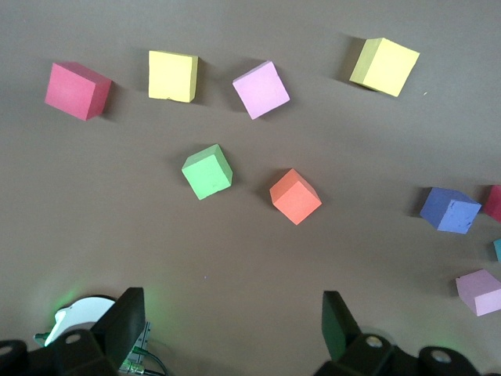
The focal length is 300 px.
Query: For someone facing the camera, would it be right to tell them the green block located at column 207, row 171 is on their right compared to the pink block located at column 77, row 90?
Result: no
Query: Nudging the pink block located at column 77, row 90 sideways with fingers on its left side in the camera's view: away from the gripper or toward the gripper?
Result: toward the gripper
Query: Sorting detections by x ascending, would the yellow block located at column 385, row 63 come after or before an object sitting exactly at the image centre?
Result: after
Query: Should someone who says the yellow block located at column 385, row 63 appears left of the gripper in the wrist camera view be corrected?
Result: yes
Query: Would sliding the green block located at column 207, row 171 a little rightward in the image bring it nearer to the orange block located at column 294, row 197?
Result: yes
